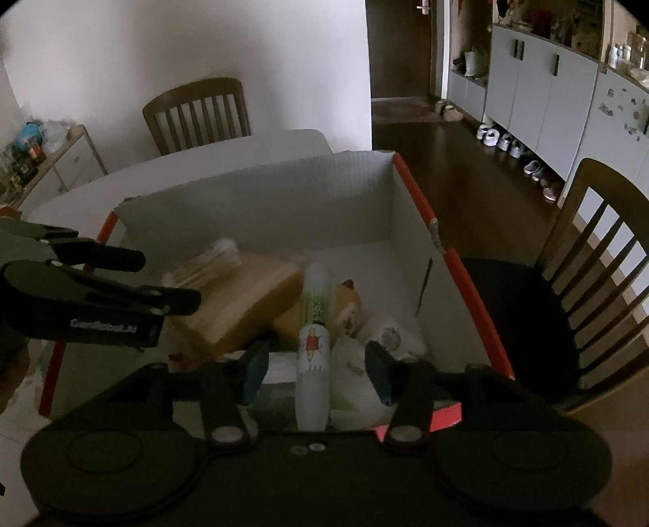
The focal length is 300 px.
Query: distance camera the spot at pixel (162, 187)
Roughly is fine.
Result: Approximately 46 cm
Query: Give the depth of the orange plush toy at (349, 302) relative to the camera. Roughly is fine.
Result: Approximately 23 cm
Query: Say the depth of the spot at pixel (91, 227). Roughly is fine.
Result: Approximately 43 cm
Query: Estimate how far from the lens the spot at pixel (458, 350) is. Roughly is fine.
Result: Approximately 17 cm
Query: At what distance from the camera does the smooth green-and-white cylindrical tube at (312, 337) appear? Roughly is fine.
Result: Approximately 17 cm
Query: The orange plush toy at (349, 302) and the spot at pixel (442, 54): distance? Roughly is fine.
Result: Approximately 298 cm
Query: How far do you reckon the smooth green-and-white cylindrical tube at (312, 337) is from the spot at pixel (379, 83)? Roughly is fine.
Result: Approximately 298 cm
